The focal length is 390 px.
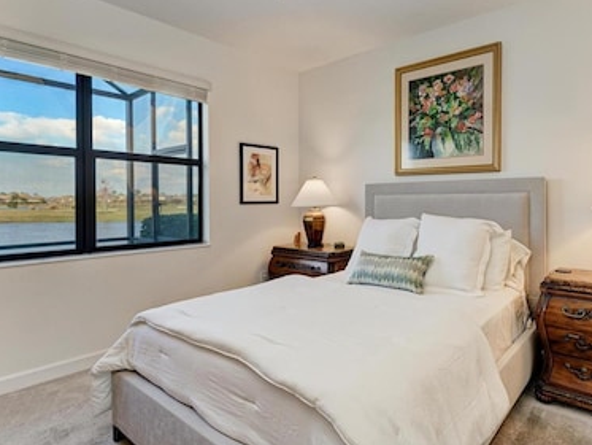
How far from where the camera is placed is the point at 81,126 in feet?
10.5

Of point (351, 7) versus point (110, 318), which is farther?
point (110, 318)

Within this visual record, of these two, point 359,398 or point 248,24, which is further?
point 248,24

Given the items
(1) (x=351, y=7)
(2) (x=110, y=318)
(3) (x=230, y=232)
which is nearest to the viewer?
(1) (x=351, y=7)

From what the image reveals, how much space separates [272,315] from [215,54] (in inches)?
108

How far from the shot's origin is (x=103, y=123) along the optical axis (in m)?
3.32

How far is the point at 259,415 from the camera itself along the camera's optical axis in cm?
141

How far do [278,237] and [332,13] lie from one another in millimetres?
2319

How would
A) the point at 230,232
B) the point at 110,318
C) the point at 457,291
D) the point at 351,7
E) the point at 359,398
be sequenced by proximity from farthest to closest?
the point at 230,232
the point at 110,318
the point at 351,7
the point at 457,291
the point at 359,398

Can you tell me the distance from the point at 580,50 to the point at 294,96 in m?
2.88

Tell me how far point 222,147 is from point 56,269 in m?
1.58

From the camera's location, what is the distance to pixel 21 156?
304 centimetres

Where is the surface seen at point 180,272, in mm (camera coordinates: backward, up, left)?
(-3677, -417, 941)

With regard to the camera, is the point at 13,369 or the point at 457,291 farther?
the point at 13,369

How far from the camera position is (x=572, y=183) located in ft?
7.67

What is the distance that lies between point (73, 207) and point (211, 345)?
2.13 m

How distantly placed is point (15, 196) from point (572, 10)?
400 centimetres

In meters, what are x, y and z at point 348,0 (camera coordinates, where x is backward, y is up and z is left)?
(-2.71, 1.62, -0.40)

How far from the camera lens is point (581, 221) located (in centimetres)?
231

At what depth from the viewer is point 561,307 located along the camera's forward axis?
1988mm

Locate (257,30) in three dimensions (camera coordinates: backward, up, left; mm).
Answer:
(-3378, 1654, 289)

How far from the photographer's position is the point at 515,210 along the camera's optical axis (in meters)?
2.55

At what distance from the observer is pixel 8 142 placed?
9.76 ft
